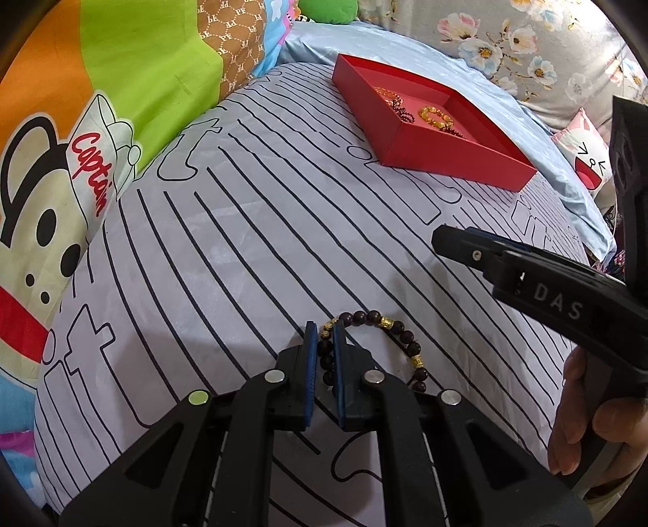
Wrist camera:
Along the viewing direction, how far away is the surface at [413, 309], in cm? I'd say 15 cm.
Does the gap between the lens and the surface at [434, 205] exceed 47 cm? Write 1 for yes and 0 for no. 0
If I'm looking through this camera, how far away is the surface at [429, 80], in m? 0.33 m from the camera.
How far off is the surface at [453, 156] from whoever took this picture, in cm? Maybe 20 cm.
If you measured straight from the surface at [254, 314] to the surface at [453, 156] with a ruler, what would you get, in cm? 22 cm
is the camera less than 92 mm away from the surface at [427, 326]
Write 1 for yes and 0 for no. 0
